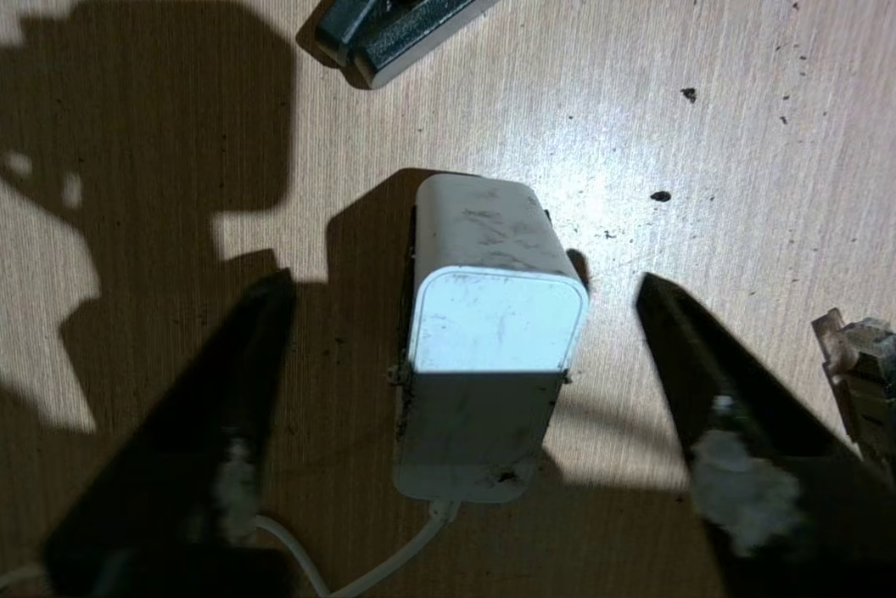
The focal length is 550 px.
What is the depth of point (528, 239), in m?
0.10
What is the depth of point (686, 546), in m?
0.17
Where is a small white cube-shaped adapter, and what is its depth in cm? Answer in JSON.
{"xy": [500, 307], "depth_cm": 9.0}
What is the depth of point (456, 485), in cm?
11.1
